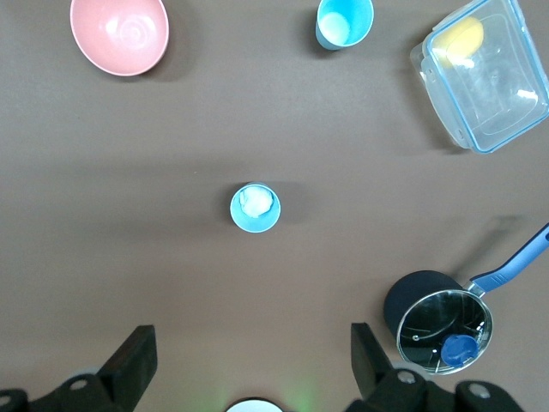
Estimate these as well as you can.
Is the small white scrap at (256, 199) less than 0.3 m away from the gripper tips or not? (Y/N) N
